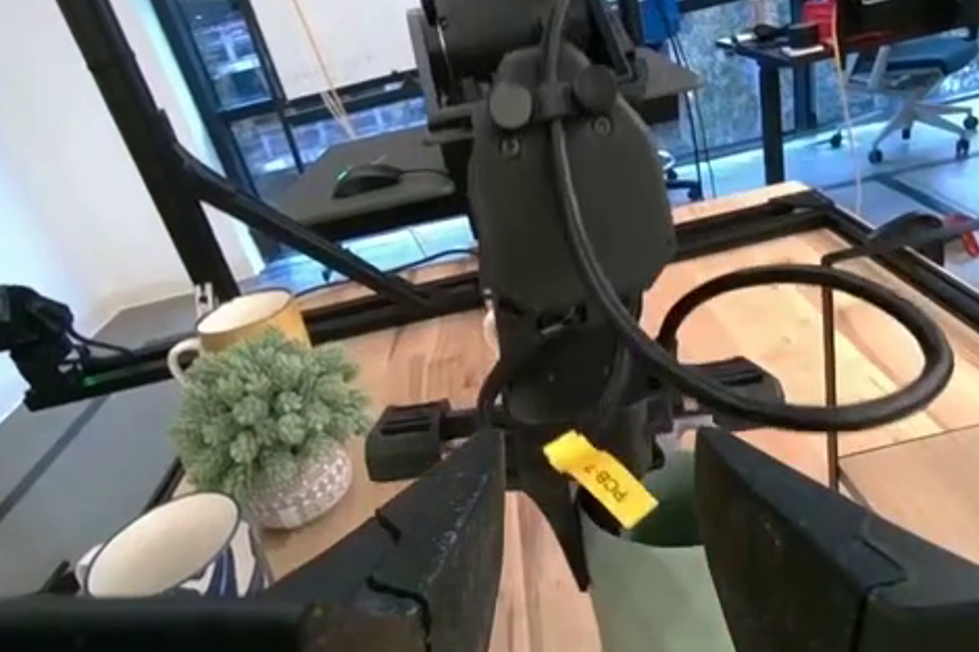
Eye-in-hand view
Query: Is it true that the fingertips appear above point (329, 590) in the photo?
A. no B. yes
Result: B.
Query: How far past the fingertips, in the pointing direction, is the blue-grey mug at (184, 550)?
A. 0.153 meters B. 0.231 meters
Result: B.
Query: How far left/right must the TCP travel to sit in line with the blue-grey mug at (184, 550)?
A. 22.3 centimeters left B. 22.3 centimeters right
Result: A.
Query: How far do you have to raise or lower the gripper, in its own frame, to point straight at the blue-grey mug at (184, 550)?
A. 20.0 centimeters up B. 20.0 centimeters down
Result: B.
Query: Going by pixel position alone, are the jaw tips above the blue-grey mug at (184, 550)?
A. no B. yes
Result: B.
